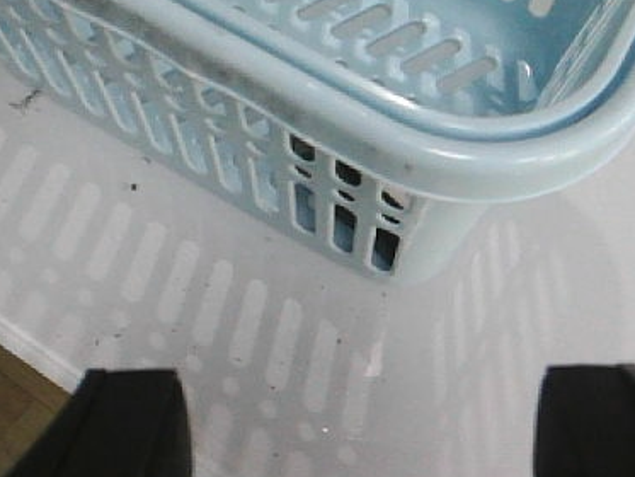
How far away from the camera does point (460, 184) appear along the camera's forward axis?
0.22m

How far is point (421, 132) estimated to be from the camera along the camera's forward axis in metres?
0.22

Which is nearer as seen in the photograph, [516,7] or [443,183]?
[443,183]

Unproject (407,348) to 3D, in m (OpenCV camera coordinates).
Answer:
(0.042, 0.051, 0.389)

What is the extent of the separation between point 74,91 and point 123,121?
0.03 metres

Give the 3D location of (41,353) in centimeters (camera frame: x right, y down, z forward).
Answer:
(-12.3, 5.1, 38.2)

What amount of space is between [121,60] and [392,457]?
20.2 cm

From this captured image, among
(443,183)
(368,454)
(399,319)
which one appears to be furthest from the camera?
(399,319)

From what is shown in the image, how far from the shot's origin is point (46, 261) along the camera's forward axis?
1.308 ft

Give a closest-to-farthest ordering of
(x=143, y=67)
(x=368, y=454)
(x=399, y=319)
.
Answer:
(x=143, y=67) → (x=368, y=454) → (x=399, y=319)

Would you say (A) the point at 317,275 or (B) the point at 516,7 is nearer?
(A) the point at 317,275

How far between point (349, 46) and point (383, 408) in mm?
192

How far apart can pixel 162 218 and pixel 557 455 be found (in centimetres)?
32.6

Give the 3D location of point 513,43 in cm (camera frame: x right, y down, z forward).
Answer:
(10.6, -10.6, 44.9)

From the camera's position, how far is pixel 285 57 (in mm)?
227

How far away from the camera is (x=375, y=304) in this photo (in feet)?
1.30

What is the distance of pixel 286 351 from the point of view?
1.266ft

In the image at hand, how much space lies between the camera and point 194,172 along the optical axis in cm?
39.7

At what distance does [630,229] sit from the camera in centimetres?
41.9

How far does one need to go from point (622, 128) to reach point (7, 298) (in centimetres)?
28.4

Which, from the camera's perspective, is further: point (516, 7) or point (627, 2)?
point (516, 7)

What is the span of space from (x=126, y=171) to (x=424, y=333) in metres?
0.17

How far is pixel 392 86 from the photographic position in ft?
1.43
